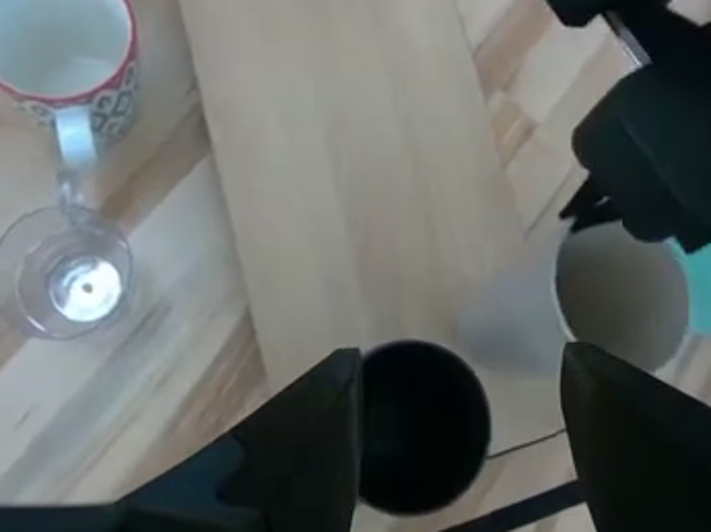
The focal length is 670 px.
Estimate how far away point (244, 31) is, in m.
0.446
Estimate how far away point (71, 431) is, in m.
0.416
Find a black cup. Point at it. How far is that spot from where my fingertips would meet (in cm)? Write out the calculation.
Where the fingertips would meet: pixel (459, 375), depth ≈ 11.0 cm
Black cup: pixel (425, 403), depth ≈ 32.7 cm
Ahead = object depth − fingertip depth = 32.7 − 11.0 = 21.7 cm
Right of the fingertips ≈ 0.3 cm
Down from the fingertips ≈ 5.2 cm
Straight-line distance = √(ahead² + right² + down²) = √(21.7² + 0.3² + 5.2²) = 22.3 cm
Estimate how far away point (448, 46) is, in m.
0.489
